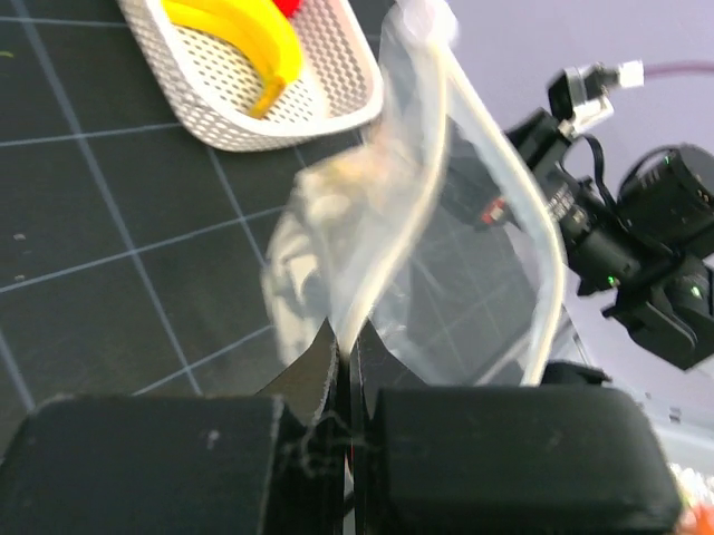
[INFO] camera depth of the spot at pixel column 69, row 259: 33 cm
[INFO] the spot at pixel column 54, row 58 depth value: 37 cm
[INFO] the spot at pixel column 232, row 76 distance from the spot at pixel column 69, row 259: 26 cm
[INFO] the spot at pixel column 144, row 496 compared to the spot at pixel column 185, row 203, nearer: The spot at pixel column 144, row 496
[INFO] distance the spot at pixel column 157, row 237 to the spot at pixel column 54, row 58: 17 cm
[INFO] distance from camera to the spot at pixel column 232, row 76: 47 cm
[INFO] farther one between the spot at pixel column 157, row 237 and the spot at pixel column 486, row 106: The spot at pixel column 486, row 106
